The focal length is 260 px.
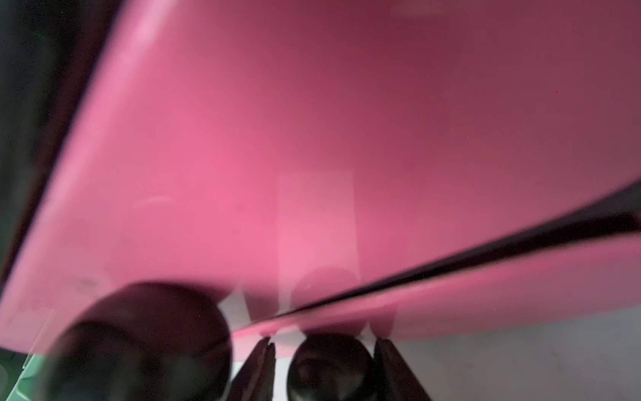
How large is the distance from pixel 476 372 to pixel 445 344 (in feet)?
0.040

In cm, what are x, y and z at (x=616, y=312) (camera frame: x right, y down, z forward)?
(8.6, 3.0, 7.4)

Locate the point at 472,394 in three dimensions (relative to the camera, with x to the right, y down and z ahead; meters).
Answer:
(0.053, 0.063, 0.087)

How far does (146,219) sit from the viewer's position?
0.044 m

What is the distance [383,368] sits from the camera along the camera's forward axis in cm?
7.9

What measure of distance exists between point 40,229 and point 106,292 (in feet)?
0.076

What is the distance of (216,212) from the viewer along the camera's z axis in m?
0.042

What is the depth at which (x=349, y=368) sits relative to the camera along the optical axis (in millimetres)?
75

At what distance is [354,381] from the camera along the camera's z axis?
0.241ft

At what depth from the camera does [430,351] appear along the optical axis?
3.96 inches

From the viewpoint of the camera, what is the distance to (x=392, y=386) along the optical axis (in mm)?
71

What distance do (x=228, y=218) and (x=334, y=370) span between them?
2.26 inches

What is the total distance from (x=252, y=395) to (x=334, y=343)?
2.7 centimetres

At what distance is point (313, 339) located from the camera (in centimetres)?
8.3

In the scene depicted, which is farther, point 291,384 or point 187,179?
point 291,384

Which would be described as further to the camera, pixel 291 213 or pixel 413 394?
pixel 413 394

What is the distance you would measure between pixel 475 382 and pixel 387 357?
0.119 feet

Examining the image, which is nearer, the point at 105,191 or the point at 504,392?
the point at 105,191

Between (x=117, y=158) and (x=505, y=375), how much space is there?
0.119 metres

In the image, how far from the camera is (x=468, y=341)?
0.094 meters

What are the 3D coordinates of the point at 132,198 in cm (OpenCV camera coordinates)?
(-3.1, 0.0, 4.2)
